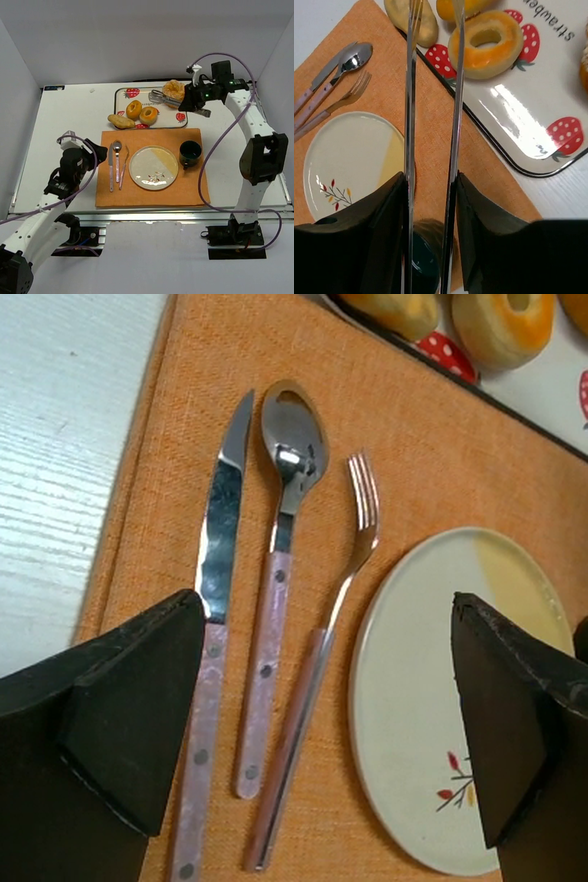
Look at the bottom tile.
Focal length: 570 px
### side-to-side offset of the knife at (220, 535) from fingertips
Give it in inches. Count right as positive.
-2.1

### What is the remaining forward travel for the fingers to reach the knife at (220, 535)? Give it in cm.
8.9

